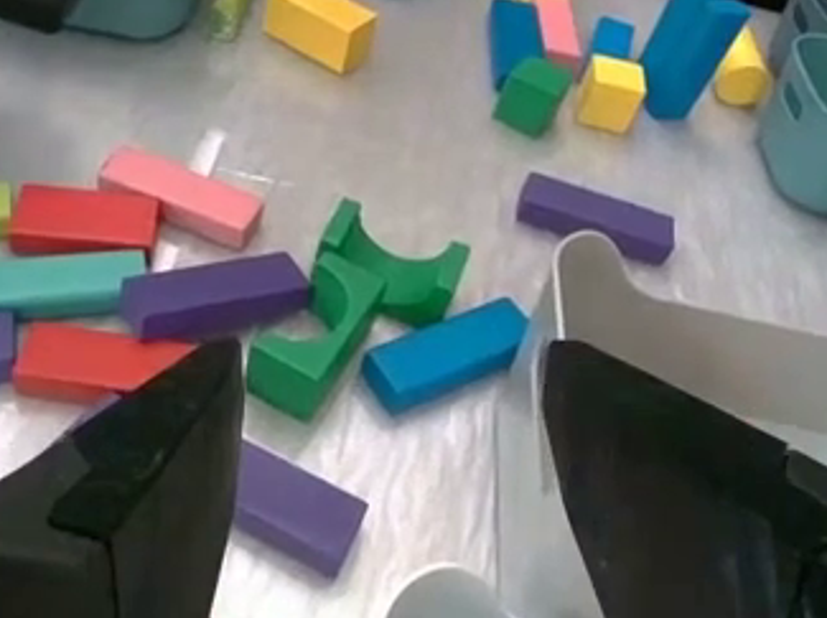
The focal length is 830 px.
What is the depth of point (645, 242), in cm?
40.4
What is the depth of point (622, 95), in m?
0.469
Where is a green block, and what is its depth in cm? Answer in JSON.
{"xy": [296, 367], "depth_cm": 30.1}
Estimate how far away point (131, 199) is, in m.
0.365
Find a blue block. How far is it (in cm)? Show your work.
Pixel: (459, 349)
Opposite edges: (435, 325), (460, 386)
Span in the image = sqrt((460 - 435)**2 + (386 - 325)**2) = 66 px
Real span ~ 2.7 cm
Distance = focal length * real span / span in the image = 830 * 2.7 / 66 = 34.0 cm
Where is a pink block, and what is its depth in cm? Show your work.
Pixel: (217, 209)
Opposite edges: (105, 165), (256, 227)
Span in the image = sqrt((256 - 105)**2 + (227 - 165)**2) = 163 px
Real span ~ 7.6 cm
Distance = focal length * real span / span in the image = 830 * 7.6 / 163 = 38.7 cm
